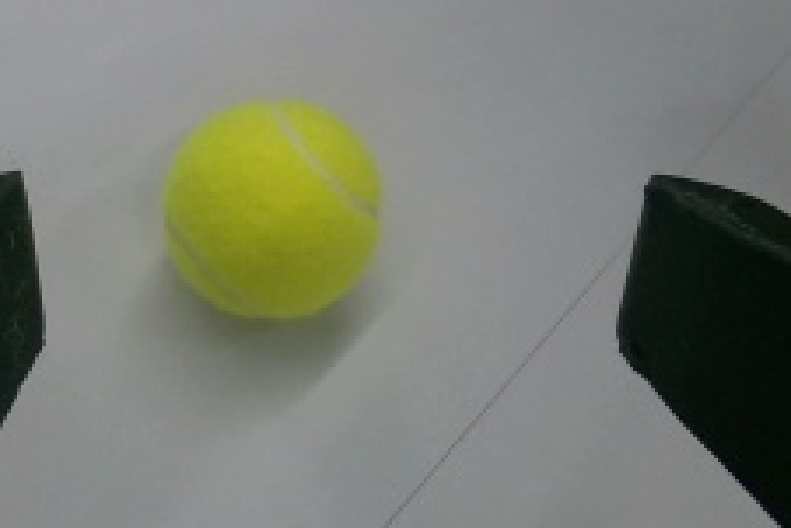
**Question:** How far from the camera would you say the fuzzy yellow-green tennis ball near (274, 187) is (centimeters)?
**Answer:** Approximately 20.6 cm.

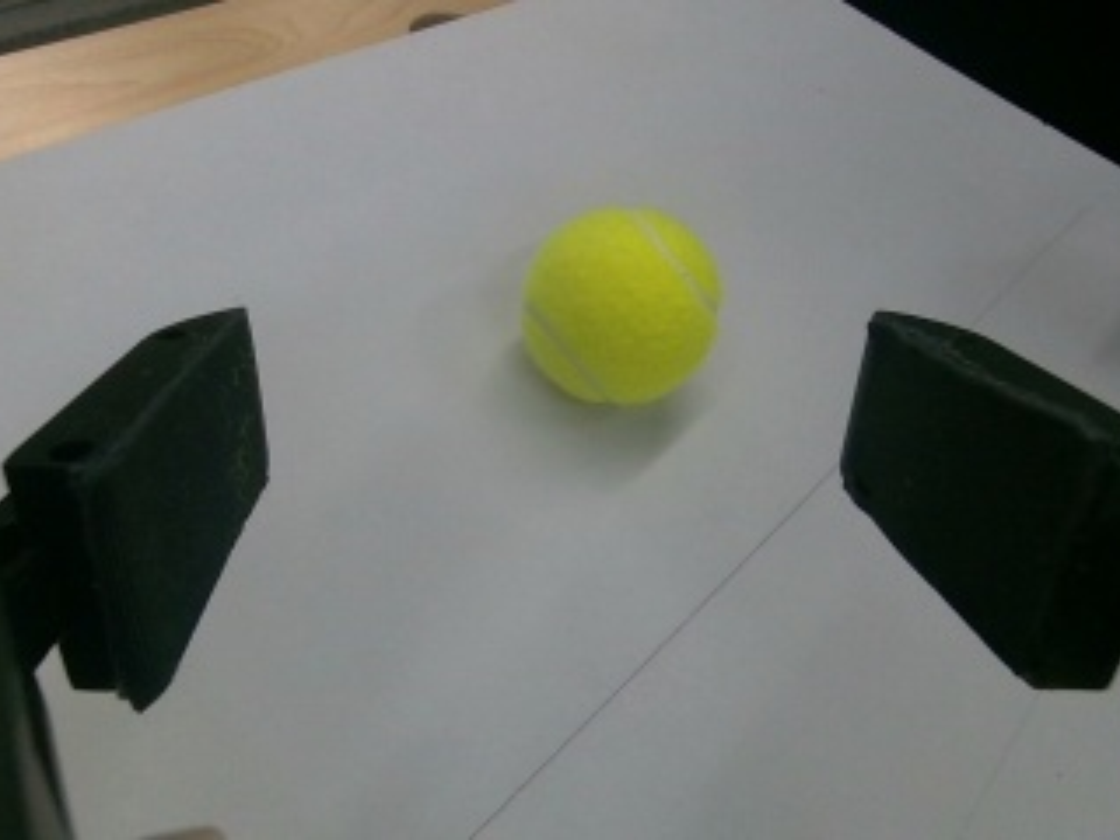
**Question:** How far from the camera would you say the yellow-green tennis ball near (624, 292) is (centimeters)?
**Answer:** Approximately 23.1 cm.

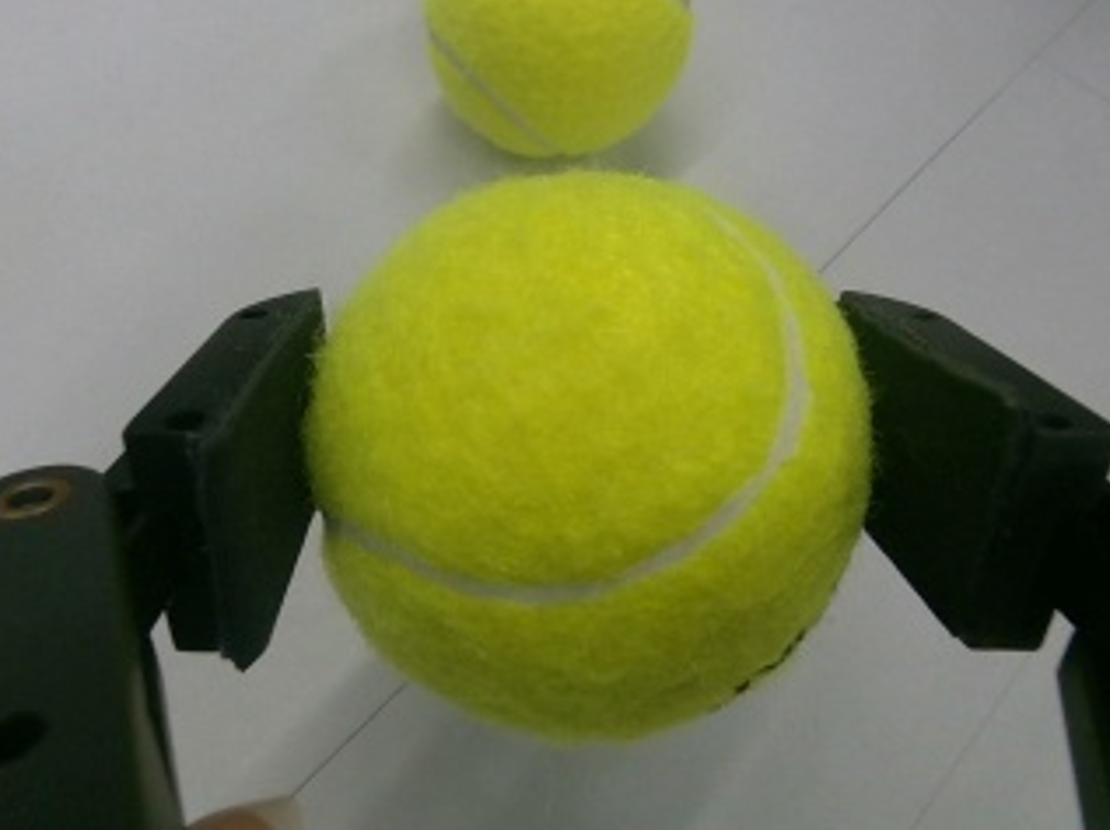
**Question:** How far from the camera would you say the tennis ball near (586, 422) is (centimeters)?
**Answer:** Approximately 7.6 cm.

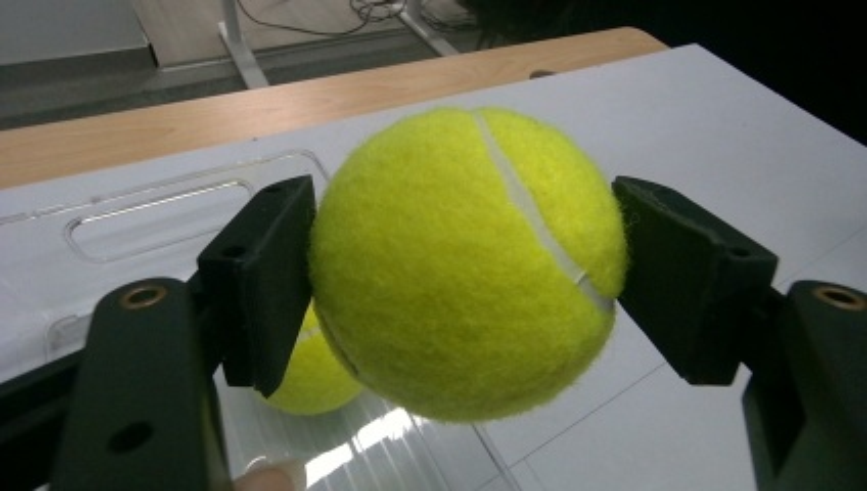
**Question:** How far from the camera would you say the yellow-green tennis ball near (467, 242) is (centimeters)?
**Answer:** Approximately 7.8 cm.

